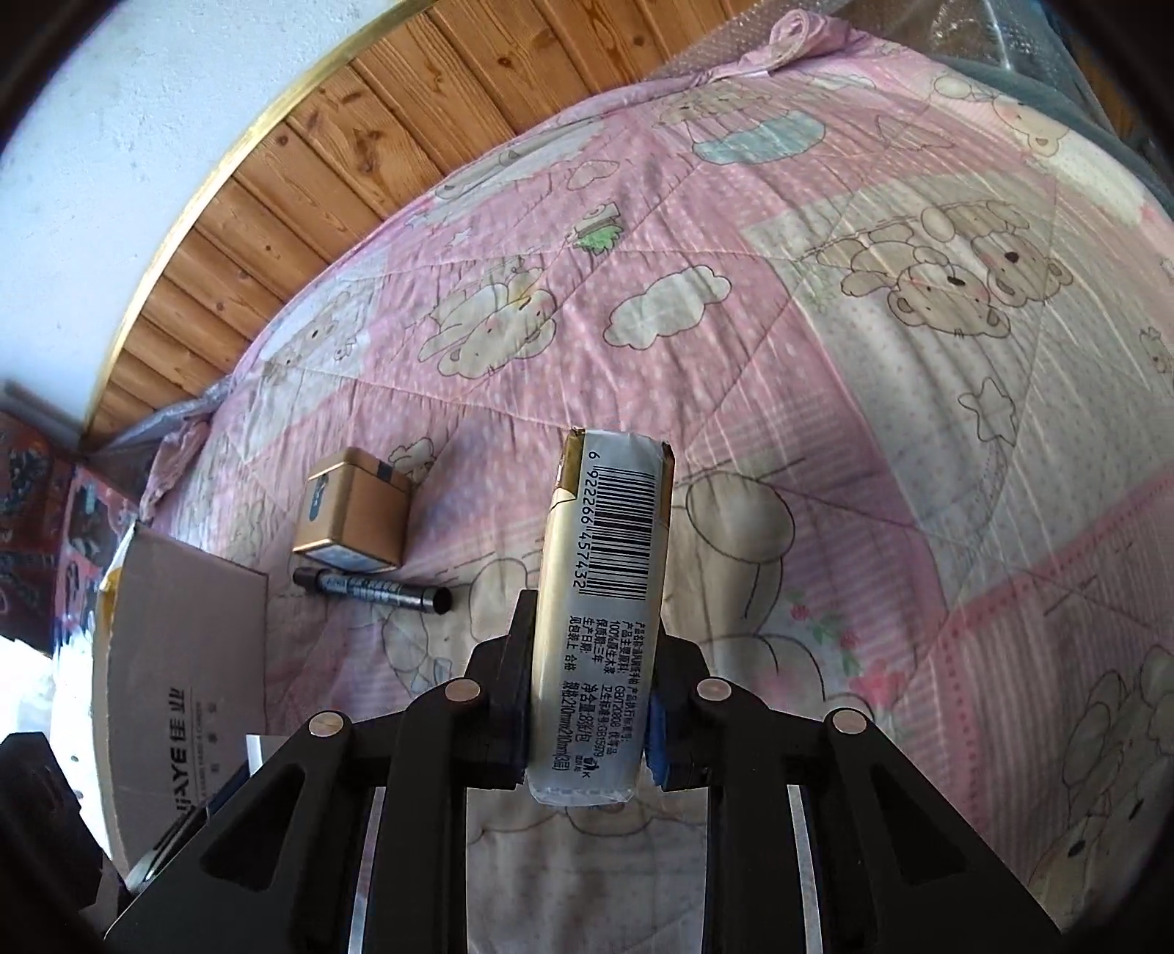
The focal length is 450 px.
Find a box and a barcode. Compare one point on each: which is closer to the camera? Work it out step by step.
Box: at (352, 518), depth ≈ 19.7 cm
Barcode: at (625, 494), depth ≈ 8.8 cm
Compare the depths: 8.8 < 19.7
Closer to the camera: barcode
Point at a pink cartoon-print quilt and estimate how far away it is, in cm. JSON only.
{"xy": [882, 303], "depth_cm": 15.9}
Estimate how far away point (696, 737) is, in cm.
7.1
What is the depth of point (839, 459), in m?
0.147
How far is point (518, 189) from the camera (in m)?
0.347
